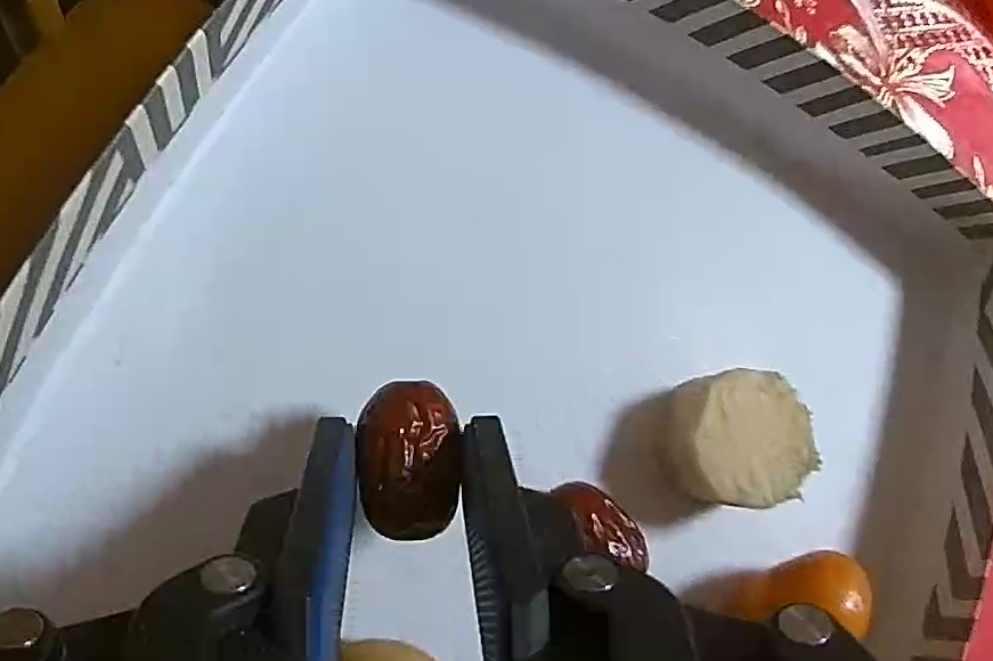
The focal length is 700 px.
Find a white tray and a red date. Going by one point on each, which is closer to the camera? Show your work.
White tray: at (529, 129), depth ≈ 17.7 cm
Red date: at (406, 459), depth ≈ 11.6 cm
Depths: 11.6 < 17.7
Closer to the camera: red date
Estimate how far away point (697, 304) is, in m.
0.168
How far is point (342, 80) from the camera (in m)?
0.173
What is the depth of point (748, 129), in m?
0.183
